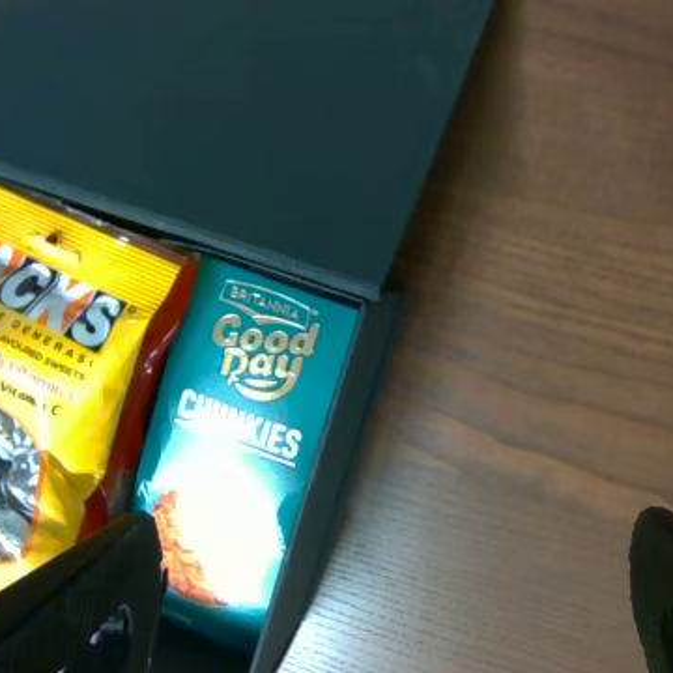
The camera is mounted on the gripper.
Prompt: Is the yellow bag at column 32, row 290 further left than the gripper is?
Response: yes

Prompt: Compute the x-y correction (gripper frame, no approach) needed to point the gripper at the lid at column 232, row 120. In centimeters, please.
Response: Shift 5.7 cm left and 5.0 cm up.

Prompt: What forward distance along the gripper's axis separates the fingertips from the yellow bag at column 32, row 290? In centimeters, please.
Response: Around 14.6 cm forward.

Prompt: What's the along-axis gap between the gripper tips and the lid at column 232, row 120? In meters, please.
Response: I'd say 0.159 m.

